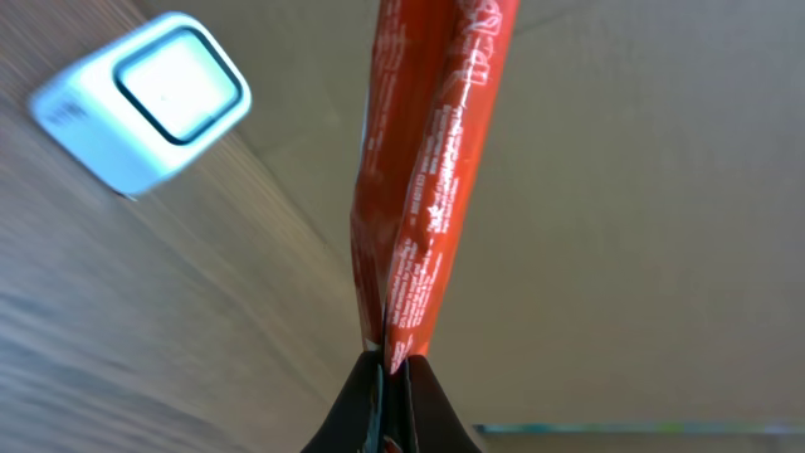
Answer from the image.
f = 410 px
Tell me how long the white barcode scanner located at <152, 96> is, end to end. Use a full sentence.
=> The estimated length of the white barcode scanner located at <152, 96> is 14.0 cm.
